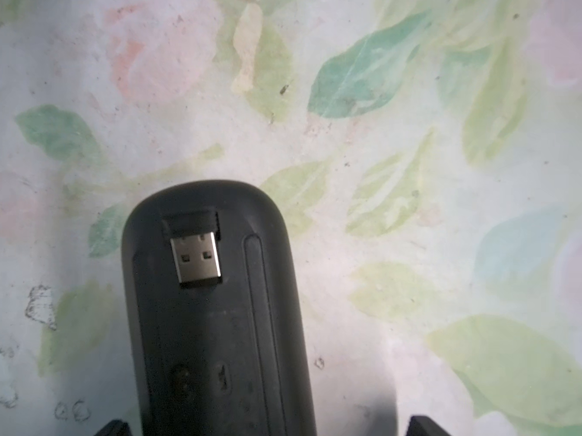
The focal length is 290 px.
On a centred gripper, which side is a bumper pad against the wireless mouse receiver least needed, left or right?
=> Right.
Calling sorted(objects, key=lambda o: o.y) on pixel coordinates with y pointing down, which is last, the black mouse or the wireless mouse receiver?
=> The black mouse.
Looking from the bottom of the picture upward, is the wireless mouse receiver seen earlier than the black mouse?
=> No.
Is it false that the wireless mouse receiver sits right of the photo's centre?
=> Yes.
